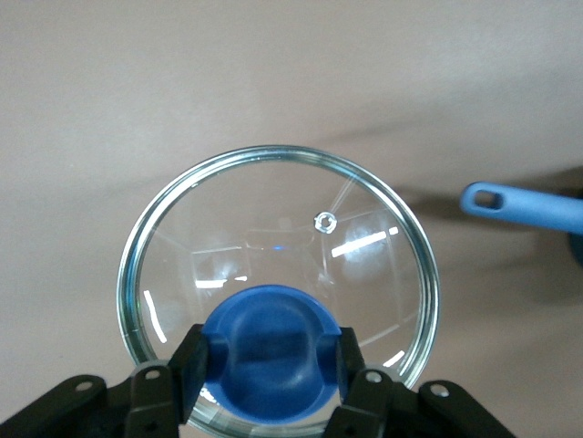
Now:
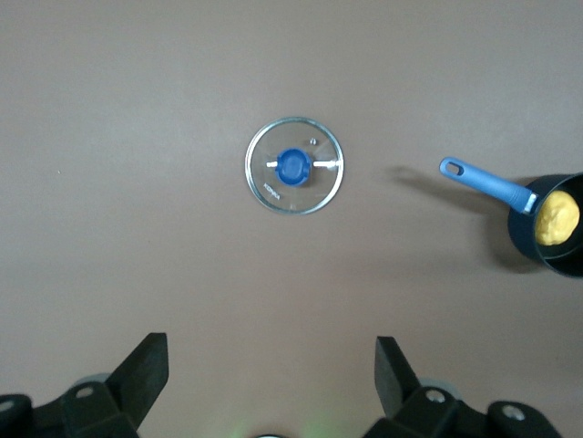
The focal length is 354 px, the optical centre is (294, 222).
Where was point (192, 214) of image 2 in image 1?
[108, 311]
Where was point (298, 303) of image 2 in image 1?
hidden
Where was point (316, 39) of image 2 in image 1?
[219, 10]
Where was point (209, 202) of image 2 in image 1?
hidden
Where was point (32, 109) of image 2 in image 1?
out of view
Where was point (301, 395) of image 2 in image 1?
out of view
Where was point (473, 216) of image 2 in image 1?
[513, 237]
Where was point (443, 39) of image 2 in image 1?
out of view
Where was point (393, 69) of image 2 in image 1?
[356, 35]
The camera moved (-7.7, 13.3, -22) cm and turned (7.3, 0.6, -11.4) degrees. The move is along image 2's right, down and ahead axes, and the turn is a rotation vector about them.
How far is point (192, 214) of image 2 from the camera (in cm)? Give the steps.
Same point in image 1: (108, 311)
Lens distortion: small
Corrected for the turn = (108, 311) rotated by (-7.3, -0.6, 11.4) degrees = (78, 320)
Parallax in x = 78 − 192 = -114 px
Pixels from centre = 78 − 294 = -216 px
Depth = (focal length × move right − pixels from centre × move ahead) / parallax = (354 × (-7.7) − (-216) × (-22)) / (-114) = (-2725.8 − 4752) / (-114) = -7477.8 / (-114) = 65.6 cm
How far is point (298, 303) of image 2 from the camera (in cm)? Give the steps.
Same point in image 1: hidden, so can't triangulate
Depth by eye ≈ 66.7 cm
